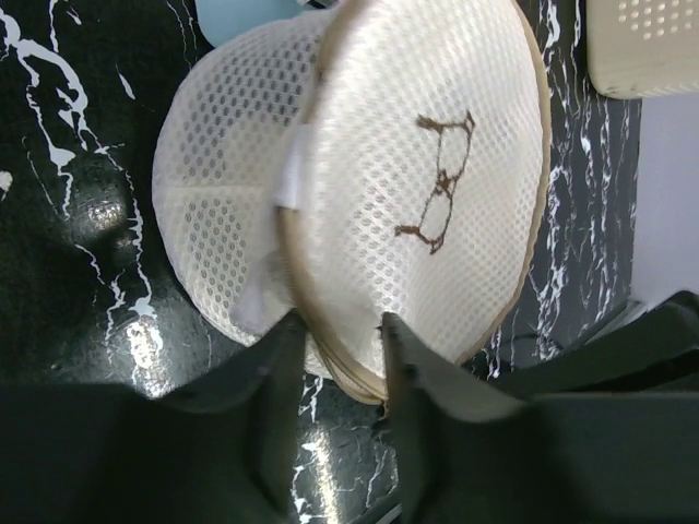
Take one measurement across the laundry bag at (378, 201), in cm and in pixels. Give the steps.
Physical span ≈ 17.4 cm
Edges: (153, 201), (544, 201)
Apparent span = 544 - 153 = 391 px
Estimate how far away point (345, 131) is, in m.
0.128
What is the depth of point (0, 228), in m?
0.156
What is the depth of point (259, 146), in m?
0.147
